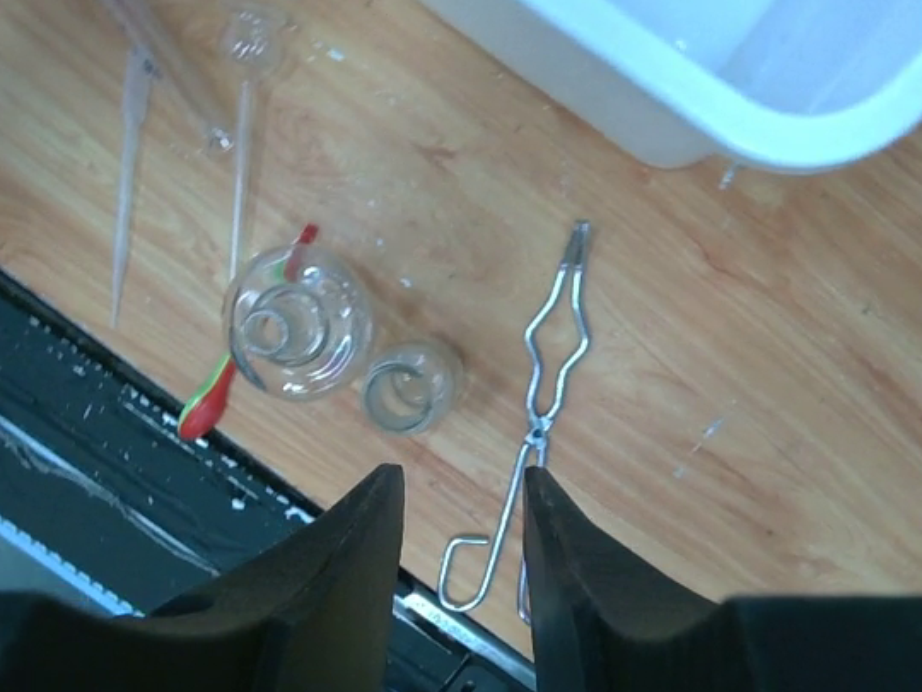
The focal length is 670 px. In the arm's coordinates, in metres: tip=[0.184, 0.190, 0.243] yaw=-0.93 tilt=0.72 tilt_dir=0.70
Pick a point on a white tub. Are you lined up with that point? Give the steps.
White tub: pixel (846, 53)
Where the gripper would land if it went straight down: (498, 367)
Offset right in the picture ≈ 0.128 m
Offset up in the picture ≈ 0.127 m
Picture right, in the arm's axes = (cos(yaw), sin(yaw)) = (cos(-0.93), sin(-0.93)) = (0.598, -0.802)
Picture up, in the arm's axes = (-sin(yaw), cos(yaw)) = (0.802, 0.598)
Move = offset right × picture right + offset up × picture up = 0.128 × (0.598, -0.802) + 0.127 × (0.802, 0.598) = (0.178, -0.027) m
Target = tip + move = (0.184, 0.190) + (0.178, -0.027) = (0.362, 0.163) m
Distance to move = √(0.178² + (-0.027)²) = 0.180 m
Lined up (within 0.02 m)? 0.180 ≥ 0.02, so no
